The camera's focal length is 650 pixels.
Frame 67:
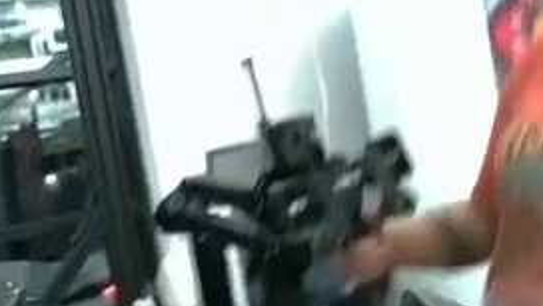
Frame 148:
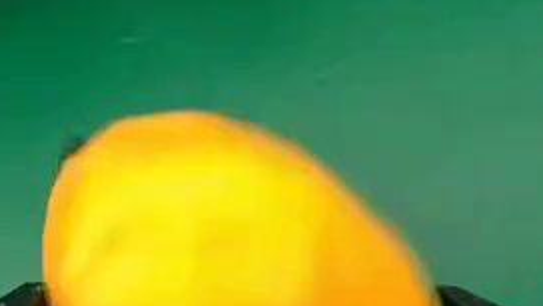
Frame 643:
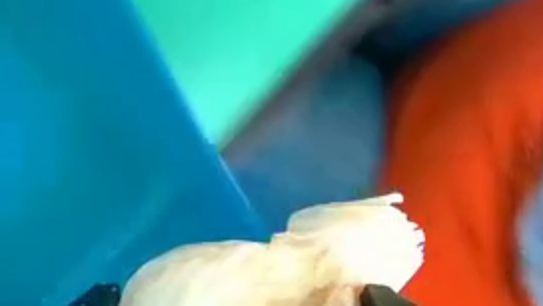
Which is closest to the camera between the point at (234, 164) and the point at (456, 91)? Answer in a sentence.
Of the two, the point at (234, 164) and the point at (456, 91), the one nearest the camera is the point at (234, 164).
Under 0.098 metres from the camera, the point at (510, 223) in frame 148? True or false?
false
